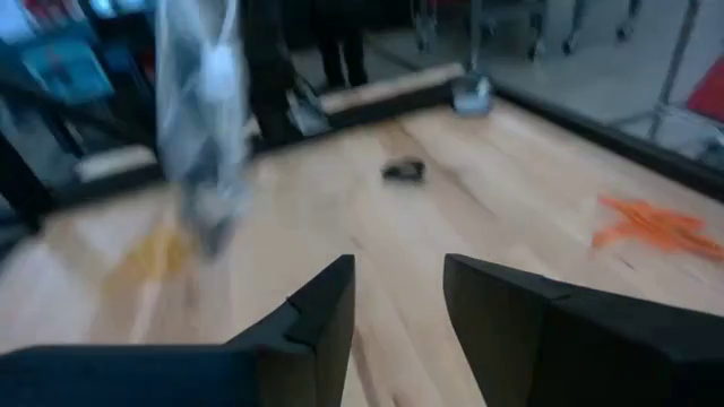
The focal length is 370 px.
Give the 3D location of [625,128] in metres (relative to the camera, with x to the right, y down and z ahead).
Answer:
(1.333, -0.399, 1.854)

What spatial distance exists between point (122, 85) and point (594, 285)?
249.2cm

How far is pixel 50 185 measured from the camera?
545mm

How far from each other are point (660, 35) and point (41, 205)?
3.924m

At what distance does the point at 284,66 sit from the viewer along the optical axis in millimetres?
519

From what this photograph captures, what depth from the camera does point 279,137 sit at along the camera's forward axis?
574 millimetres

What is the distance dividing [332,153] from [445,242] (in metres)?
0.257

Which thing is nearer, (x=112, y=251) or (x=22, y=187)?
(x=112, y=251)

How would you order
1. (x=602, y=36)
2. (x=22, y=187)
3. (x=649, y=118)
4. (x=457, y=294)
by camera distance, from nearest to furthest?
(x=457, y=294) → (x=22, y=187) → (x=649, y=118) → (x=602, y=36)

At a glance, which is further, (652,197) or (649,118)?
(649,118)

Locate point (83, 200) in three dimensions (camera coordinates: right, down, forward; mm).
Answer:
(-411, -8, 532)

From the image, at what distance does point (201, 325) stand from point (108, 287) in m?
0.140

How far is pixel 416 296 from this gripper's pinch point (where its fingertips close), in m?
0.205

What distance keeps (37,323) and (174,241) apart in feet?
0.459

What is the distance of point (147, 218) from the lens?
47.6 centimetres

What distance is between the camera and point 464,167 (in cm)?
45.5

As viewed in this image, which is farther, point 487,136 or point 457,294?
point 487,136

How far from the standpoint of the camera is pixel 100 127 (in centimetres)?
49.3

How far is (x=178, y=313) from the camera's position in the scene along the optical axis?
331 mm

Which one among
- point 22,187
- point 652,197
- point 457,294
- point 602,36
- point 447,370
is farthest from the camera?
point 602,36

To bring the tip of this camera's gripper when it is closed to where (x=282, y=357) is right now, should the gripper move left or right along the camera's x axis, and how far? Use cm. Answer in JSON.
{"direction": "left", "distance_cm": 1.9}

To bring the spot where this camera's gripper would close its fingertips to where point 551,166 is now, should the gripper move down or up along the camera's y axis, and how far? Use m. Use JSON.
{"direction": "up", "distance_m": 0.065}

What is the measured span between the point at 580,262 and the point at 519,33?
357.2 centimetres

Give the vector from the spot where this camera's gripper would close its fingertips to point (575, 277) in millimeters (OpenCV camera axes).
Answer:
(160, 39, 184)

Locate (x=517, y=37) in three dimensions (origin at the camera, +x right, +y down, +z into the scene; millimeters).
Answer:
(1398, -1533, 3311)

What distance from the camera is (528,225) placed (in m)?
0.352

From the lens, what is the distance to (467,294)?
0.089 metres
